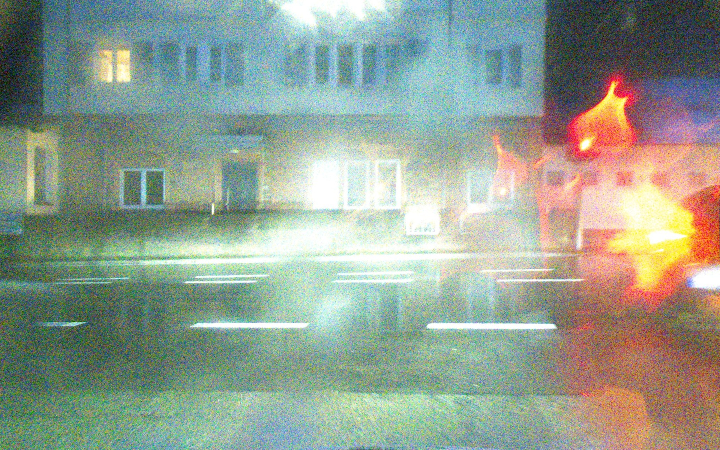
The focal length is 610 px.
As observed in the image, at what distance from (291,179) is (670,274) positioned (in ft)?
47.2

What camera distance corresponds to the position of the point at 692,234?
6214 millimetres

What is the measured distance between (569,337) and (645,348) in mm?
781

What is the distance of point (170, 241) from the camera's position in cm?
1690

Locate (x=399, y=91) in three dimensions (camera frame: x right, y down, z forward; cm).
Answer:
(107, -393, 1922)

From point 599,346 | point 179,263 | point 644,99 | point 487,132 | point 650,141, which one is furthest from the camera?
point 644,99

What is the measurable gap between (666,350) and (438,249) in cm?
1042

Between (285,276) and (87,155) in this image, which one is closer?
(285,276)

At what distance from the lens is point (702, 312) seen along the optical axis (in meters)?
5.96

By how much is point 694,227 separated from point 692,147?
75.7 feet

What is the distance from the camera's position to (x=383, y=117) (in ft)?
63.6

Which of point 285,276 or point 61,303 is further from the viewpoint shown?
point 61,303

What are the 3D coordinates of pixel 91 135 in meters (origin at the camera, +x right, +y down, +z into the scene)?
(-8.96, -2.66, 19.77)

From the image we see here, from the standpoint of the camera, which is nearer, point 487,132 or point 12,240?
point 12,240

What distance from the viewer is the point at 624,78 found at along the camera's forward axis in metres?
30.2

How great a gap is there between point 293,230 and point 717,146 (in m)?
19.9

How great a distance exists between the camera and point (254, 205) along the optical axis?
1988cm

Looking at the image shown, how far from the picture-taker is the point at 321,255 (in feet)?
53.1

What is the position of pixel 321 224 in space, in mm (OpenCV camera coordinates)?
(-1216, 67, 16796)

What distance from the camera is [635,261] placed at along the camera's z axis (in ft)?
21.1

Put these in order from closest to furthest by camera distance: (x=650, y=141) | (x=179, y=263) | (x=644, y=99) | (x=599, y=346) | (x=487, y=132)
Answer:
1. (x=599, y=346)
2. (x=179, y=263)
3. (x=487, y=132)
4. (x=650, y=141)
5. (x=644, y=99)

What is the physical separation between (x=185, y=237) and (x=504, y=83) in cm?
1082

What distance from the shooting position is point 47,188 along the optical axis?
64.3 ft
